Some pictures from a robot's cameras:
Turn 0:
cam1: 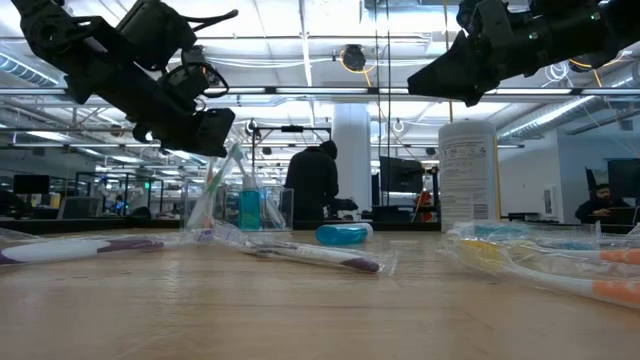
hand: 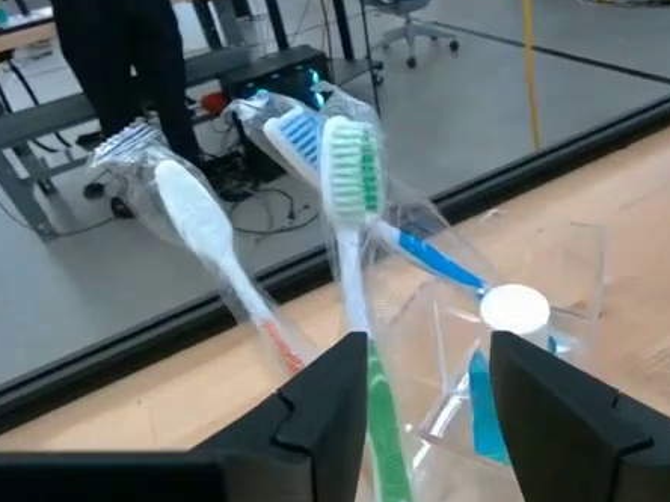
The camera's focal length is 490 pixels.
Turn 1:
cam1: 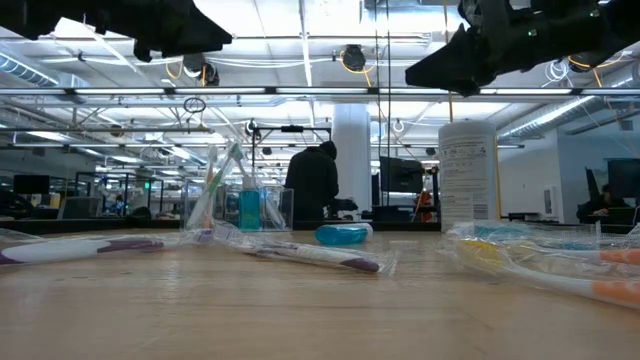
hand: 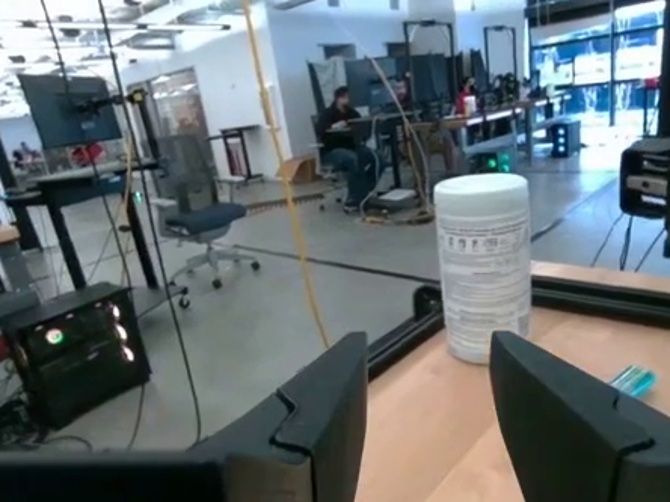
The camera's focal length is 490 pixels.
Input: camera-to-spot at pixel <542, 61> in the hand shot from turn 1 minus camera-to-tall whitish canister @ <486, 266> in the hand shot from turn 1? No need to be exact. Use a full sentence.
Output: The distance from the camera to the spot at pixel <542, 61> in the hand shot from turn 1 exceeds that to the tall whitish canister @ <486, 266> in the hand shot from turn 1 by 470 centimetres.
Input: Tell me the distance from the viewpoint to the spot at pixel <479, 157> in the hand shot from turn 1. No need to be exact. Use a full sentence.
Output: The picture puts the spot at pixel <479, 157> in the hand shot from turn 1 at a depth of 467 centimetres.
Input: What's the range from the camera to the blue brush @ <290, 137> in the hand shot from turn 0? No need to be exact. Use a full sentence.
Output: In camera coordinates, the blue brush @ <290, 137> in the hand shot from turn 0 has a depth of 14 centimetres.
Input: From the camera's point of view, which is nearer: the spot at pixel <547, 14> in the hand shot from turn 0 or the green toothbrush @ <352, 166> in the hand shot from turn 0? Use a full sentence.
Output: Depth-wise, of the spot at pixel <547, 14> in the hand shot from turn 0 and the green toothbrush @ <352, 166> in the hand shot from turn 0, the nearer is the green toothbrush @ <352, 166> in the hand shot from turn 0.
